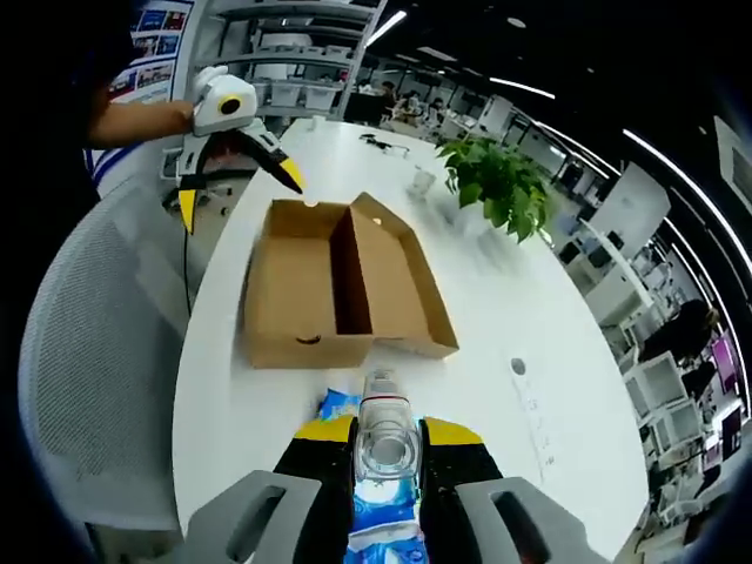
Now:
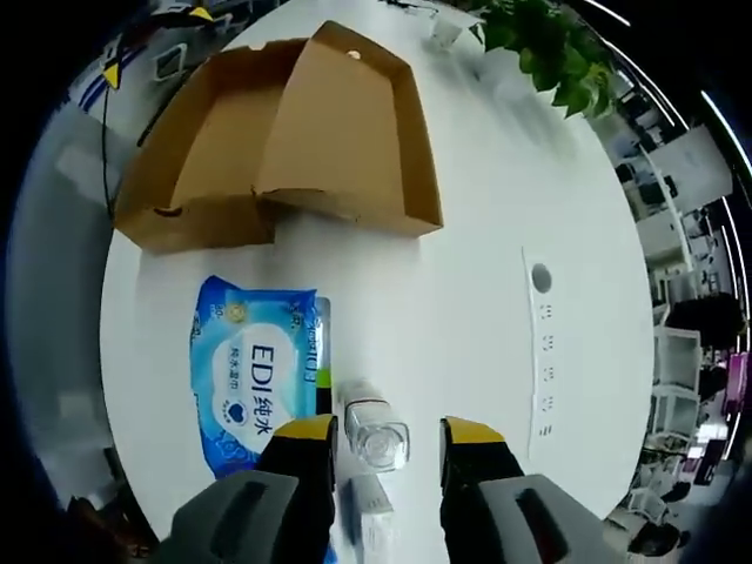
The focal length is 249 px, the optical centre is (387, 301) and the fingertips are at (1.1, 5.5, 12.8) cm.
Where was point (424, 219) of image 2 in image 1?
[447, 345]
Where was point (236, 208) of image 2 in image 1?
[357, 343]
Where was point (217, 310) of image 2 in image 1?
[336, 410]
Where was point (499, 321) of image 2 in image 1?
[498, 398]
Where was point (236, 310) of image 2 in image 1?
[350, 410]
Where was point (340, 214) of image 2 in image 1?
[405, 347]
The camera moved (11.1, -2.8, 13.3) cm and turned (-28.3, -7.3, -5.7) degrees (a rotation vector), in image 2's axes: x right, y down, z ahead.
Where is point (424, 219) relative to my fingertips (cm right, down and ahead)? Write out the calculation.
Same point in image 1: (447, 345)
Lens distortion: small
Corrected for the turn = (447, 345) rotated by (28.3, 7.3, 5.7) degrees = (486, 226)
Shift in x = 486 - 424 = 62 px
Pixels from centre = 486 - 387 = 99 px
Depth = (focal length · move right - pixels from centre · move ahead) / shift = (249 · 11.1 - 99 · 13.3) / 62 = (2763.9 - 1316.7) / 62 = 1447.2 / 62 = 23.3 cm
Right of the camera ≈ 3.7 cm
Down from the camera ≈ -8.0 cm
Offset = (right, down, depth) - fingertips = (3.7, -8.0, 23.3) - (1.1, 5.5, 12.8) = (2.6, -13.5, 10.5) cm
Between the fingers? no
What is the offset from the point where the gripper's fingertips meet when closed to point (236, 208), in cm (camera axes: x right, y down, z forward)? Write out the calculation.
Same point in image 1: (357, 343)
Lens distortion: too large to triangulate
Depth by eye ≈ 14.6 cm
Right of the camera ≈ -10.8 cm
Down from the camera ≈ -6.7 cm
Offset = (right, down, depth) - fingertips = (-10.8, -6.7, 14.6) - (1.1, 5.5, 12.8) = (-11.9, -12.2, 1.8) cm
Between the fingers? no
